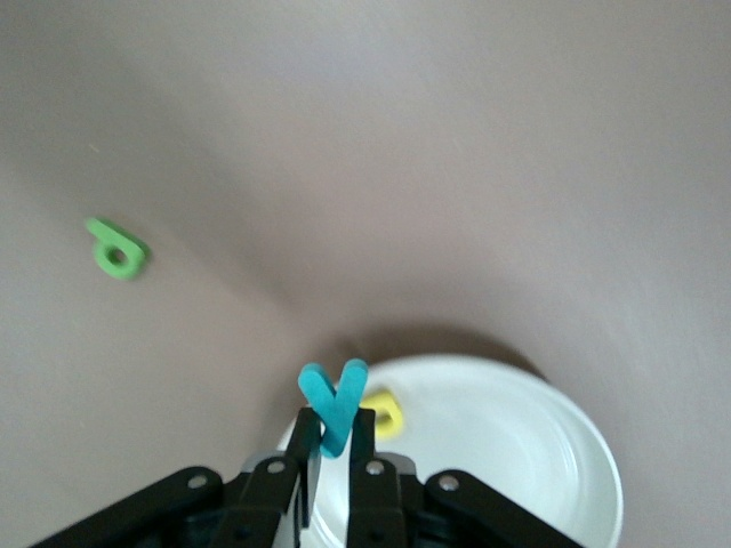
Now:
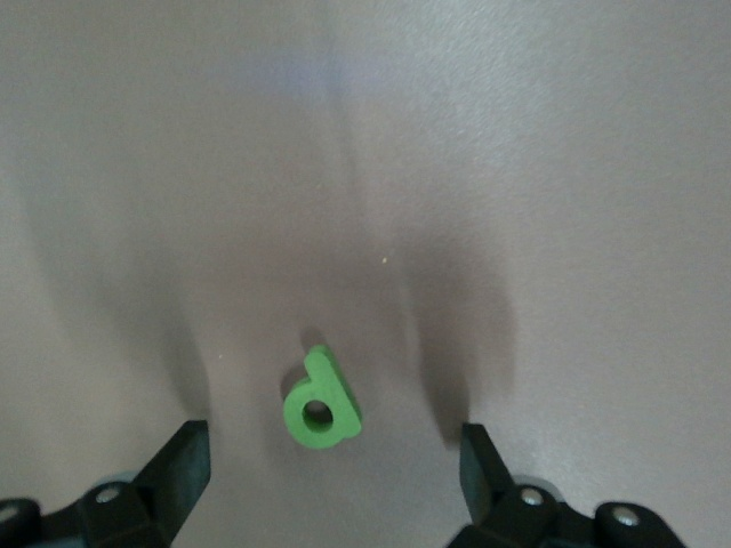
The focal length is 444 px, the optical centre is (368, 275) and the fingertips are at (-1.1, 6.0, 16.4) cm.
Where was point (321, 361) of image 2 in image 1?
[101, 227]
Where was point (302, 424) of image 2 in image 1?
[106, 260]
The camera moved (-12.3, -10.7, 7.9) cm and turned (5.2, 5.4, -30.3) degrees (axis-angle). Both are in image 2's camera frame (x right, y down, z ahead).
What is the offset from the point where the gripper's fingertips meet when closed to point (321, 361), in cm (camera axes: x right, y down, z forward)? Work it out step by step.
Match in image 1: (101, 227)
Lens distortion: small
Without the rotation = (101, 227) rotated by (-5.2, -5.4, 30.3) degrees = (103, 120)
Disparity in y = 120 - 361 = -241 px
Pixels from centre = 120 - 275 = -155 px
Depth = (focal length × move down - pixels from centre × move ahead) / disparity = (444 × (-10.7) - (-155) × 7.9) / (-241) = (-4750.8 - (-1224.5)) / (-241) = -3526.3 / (-241) = 14.6 cm
Right of the camera = (x - centre x) × depth / focal length = (321 - 368) × 14.6 / 444 = -1.5 cm
Down from the camera = (y - centre y) × depth / focal length = (361 - 275) × 14.6 / 444 = 2.8 cm
From the fingertips = (right, down, depth) - fingertips = (-1.5, 2.8, 14.6) - (-1.1, 6.0, 16.4) = (-0.4, -3.2, -1.8) cm
Would the fingertips close on that exact spot? no
